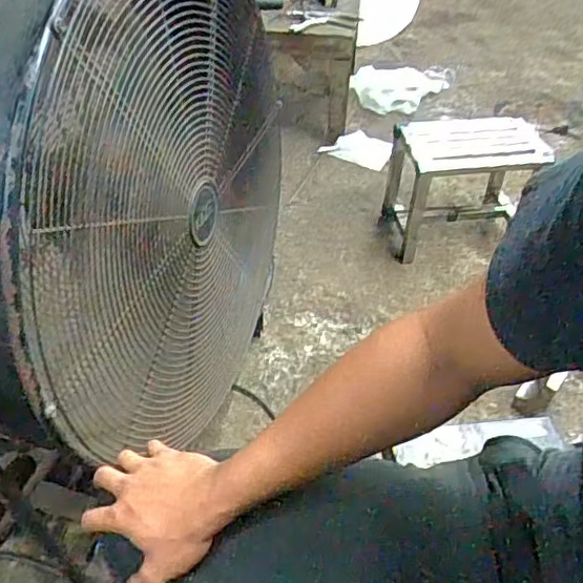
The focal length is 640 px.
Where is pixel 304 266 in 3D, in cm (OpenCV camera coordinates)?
(2.8, -5.6, 141.6)

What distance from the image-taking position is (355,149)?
177.4 centimetres

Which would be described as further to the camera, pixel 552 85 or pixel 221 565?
pixel 552 85

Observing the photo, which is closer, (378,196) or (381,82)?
(378,196)

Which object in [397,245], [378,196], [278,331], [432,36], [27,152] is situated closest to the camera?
[27,152]

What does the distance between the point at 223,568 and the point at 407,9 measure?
225.2cm

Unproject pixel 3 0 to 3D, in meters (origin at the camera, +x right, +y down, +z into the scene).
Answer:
(-0.250, -0.253, 0.550)

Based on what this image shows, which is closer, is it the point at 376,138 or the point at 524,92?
the point at 376,138

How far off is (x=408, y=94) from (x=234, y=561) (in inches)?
65.72

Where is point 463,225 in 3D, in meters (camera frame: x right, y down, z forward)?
(0.397, -0.152, 1.470)

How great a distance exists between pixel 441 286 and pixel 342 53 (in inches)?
28.37

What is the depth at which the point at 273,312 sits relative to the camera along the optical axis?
1.318 meters

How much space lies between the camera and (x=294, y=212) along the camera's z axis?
1553mm

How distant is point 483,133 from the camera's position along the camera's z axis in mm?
1360

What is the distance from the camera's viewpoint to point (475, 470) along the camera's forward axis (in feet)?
1.921

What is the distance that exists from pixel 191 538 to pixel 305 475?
4.48 inches

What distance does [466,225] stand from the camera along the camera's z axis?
146.8cm

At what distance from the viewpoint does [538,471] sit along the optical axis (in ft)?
1.870

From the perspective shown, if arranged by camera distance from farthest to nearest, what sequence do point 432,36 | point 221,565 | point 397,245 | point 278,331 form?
point 432,36
point 397,245
point 278,331
point 221,565

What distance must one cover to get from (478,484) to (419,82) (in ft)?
5.506

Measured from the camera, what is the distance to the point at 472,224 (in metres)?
1.468

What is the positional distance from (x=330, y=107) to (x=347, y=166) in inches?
8.14

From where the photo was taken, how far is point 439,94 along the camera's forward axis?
202.2 cm
